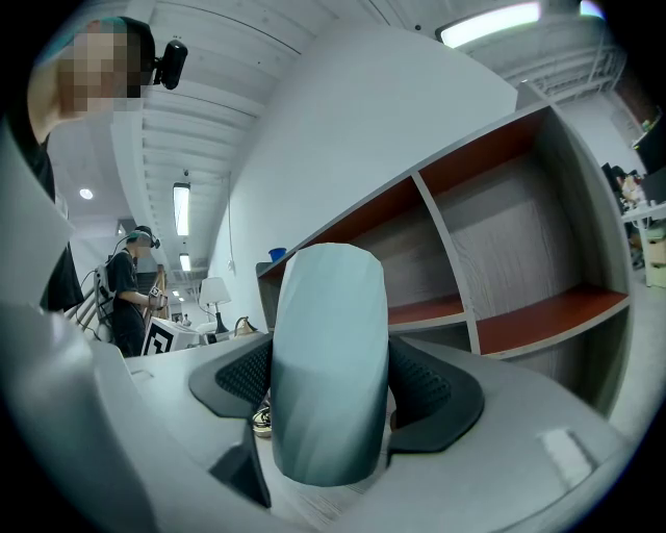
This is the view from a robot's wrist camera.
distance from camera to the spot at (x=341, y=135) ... 0.448 m
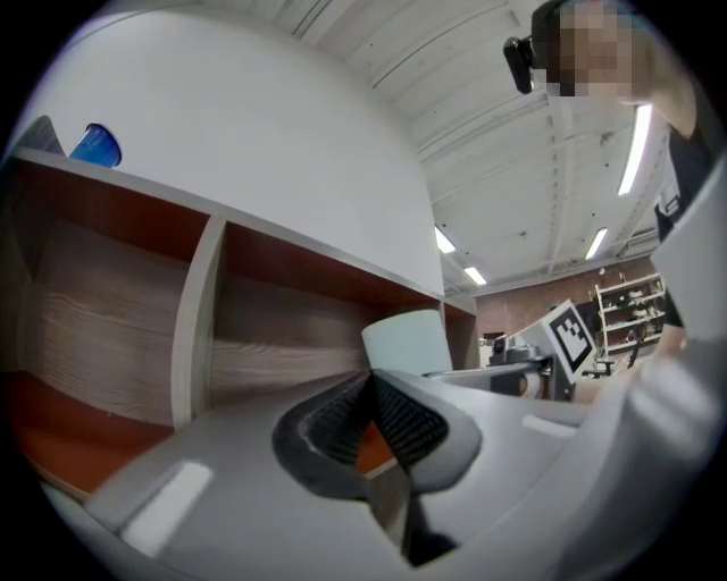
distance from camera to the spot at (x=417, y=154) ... 0.871 m
